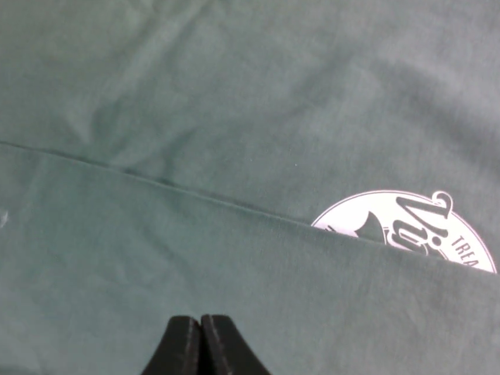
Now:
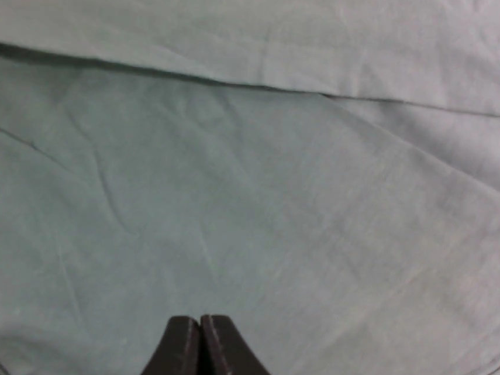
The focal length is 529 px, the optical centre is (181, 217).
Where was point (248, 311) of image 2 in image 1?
[253, 308]
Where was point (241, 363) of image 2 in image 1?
on the gripper
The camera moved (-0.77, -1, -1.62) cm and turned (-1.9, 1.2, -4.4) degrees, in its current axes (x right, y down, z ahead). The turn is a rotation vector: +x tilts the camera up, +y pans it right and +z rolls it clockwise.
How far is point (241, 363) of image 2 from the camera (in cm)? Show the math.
In image 1: it moves with the camera, so can't triangulate
Depth: about 9.2 cm
